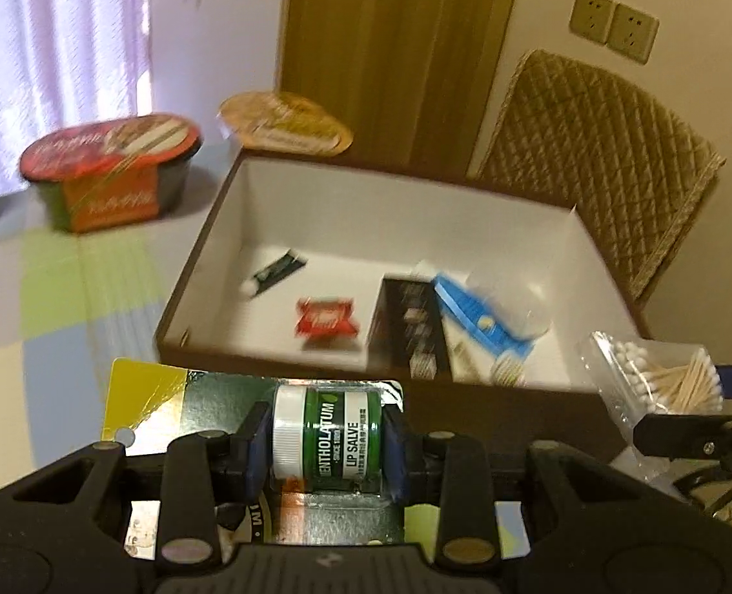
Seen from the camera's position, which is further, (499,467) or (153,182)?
(153,182)

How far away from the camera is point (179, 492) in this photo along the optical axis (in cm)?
7.3

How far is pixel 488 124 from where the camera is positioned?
98.4cm

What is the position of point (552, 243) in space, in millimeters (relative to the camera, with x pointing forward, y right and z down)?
(488, 200, -57)

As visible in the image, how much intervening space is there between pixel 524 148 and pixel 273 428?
2.814ft

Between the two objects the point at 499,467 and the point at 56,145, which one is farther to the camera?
the point at 56,145

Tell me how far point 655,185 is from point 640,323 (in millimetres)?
458

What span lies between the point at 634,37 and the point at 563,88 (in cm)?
17.2

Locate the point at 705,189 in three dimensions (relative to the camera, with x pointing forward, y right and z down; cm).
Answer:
(64.2, 57.0, -17.6)

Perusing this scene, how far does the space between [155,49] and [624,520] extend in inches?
56.53

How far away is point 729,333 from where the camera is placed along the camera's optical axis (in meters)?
0.673

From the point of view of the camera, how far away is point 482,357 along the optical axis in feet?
1.436

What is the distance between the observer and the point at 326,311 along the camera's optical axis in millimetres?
403

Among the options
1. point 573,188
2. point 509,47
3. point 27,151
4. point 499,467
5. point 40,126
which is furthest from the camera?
point 40,126

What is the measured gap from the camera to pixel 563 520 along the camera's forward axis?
0.066m

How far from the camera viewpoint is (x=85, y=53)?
1030 millimetres

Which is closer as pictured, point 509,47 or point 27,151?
point 27,151

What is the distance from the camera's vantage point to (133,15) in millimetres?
1058

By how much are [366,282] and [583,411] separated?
0.864ft

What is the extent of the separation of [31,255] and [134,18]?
1012 millimetres

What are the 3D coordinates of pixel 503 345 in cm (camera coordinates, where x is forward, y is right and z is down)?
(44.4, 13.1, 4.6)

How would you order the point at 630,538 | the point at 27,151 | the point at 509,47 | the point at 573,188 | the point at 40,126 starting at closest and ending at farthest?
1. the point at 630,538
2. the point at 27,151
3. the point at 573,188
4. the point at 509,47
5. the point at 40,126

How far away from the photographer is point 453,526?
0.067 metres
